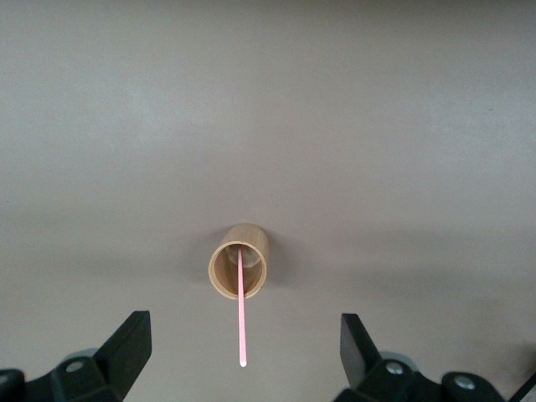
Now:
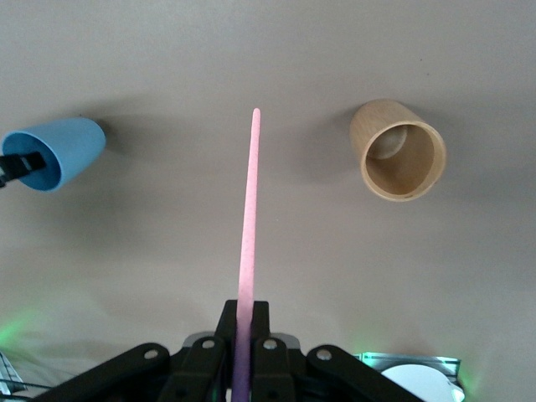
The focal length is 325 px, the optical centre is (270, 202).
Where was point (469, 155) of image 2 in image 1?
[313, 270]
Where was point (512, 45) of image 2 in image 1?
[331, 198]
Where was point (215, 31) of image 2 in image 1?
[132, 162]
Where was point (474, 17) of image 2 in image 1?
[305, 177]
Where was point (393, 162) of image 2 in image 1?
[250, 270]
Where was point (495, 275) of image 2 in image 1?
[346, 377]
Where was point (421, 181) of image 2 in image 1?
[255, 285]
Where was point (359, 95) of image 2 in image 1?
[232, 218]
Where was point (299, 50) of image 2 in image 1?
[190, 182]
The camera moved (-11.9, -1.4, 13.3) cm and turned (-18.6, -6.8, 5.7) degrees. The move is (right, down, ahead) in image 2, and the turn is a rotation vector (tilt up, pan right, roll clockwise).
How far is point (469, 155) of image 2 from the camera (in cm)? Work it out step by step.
In image 1: (313, 270)
Lens distortion: small
With the camera's turn undone = (313, 270) rotated by (18.6, 6.8, -5.7) degrees = (354, 157)
Shift in x = 354 − 469 = -115 px
Pixels from centre = 354 − 270 = 84 px
Depth = (focal length × move right − pixels from centre × move ahead) ÷ shift = (325 × (-11.9) − 84 × 13.3) ÷ (-115) = (-3867.5 − 1117.2) ÷ (-115) = -4984.7 ÷ (-115) = 43.3 cm
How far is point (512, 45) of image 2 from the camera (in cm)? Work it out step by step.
In image 1: (331, 198)
Lens distortion: small
With the camera's turn undone = (331, 198) rotated by (18.6, 6.8, -5.7) degrees = (371, 77)
Shift in x = 371 − 512 = -141 px
Pixels from centre = 371 − 270 = 101 px
Depth = (focal length × move right − pixels from centre × move ahead) ÷ shift = (325 × (-11.9) − 101 × 13.3) ÷ (-141) = (-3867.5 − 1343.3) ÷ (-141) = -5210.8 ÷ (-141) = 37.0 cm
